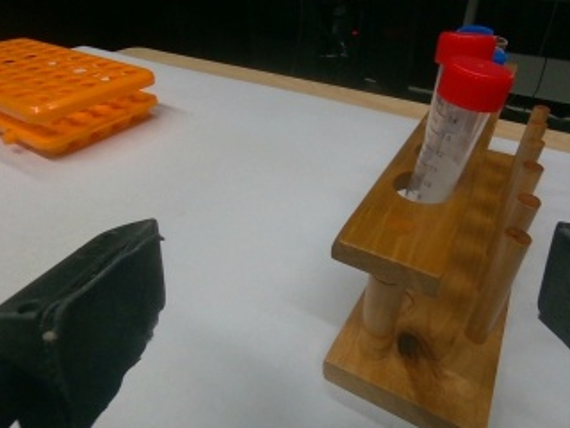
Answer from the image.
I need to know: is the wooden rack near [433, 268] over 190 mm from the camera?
no
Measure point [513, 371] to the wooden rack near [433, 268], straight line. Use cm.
approx. 10.6 cm
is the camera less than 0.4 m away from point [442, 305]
yes
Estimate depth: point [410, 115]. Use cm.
approx. 45.4 cm
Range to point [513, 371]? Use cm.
approx. 17.4 cm
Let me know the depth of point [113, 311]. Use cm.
approx. 6.9 cm
